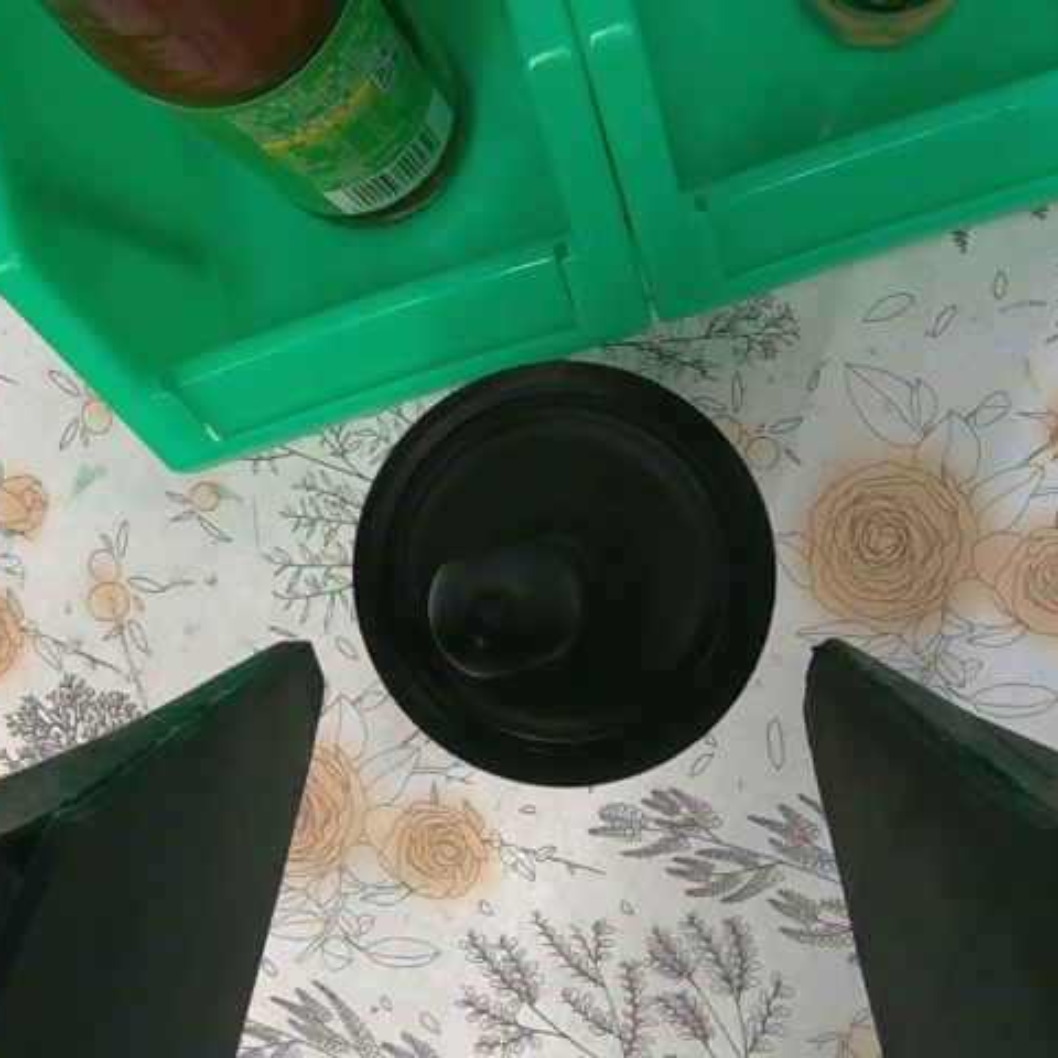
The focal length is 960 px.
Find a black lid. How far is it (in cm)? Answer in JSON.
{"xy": [563, 560], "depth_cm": 10.4}
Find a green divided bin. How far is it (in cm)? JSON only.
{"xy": [452, 309], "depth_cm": 20.6}
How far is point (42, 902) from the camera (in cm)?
7.2
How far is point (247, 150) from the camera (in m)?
0.190
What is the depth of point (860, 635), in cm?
23.7
